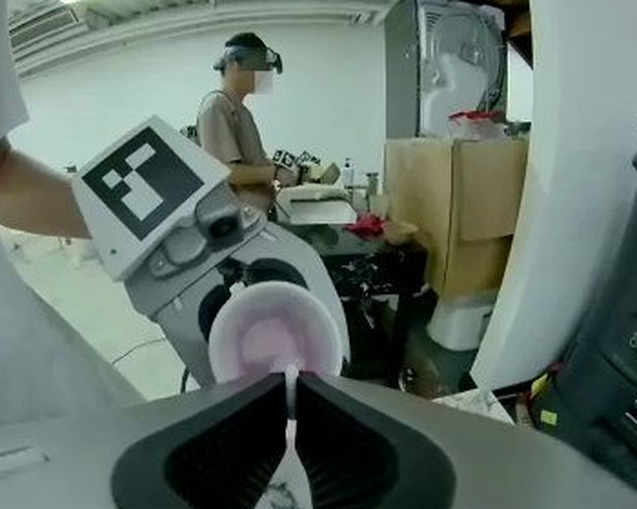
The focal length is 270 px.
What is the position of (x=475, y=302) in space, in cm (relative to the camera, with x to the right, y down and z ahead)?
(66.8, 20.8, 108.5)

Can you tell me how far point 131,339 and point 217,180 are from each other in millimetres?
1920

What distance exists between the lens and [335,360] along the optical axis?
149 millimetres

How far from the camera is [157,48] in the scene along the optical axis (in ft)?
7.974

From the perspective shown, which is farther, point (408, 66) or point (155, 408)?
point (408, 66)

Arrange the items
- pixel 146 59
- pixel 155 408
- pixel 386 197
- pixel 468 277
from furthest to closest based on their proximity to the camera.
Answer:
pixel 146 59
pixel 386 197
pixel 468 277
pixel 155 408

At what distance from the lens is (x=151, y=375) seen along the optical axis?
1.297 m

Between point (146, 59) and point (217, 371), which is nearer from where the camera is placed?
point (217, 371)

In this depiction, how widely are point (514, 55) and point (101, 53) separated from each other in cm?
451.7

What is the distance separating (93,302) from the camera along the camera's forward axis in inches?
73.92

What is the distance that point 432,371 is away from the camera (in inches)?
41.29

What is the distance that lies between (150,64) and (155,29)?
43.0cm

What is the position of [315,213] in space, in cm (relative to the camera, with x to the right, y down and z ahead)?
(-1.1, -18.3, 120.8)

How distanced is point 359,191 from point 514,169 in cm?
69.5

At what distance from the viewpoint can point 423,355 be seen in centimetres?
114.1

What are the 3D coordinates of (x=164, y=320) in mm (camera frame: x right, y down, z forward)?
(-94, 42, 152)

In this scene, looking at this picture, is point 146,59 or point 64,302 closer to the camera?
point 64,302

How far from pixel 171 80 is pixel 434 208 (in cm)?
336.1

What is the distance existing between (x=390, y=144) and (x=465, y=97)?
0.654m

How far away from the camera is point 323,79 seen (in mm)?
2849

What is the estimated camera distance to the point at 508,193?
0.657 meters

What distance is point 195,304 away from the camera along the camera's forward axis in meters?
0.157

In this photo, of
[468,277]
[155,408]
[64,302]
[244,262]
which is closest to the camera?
[155,408]
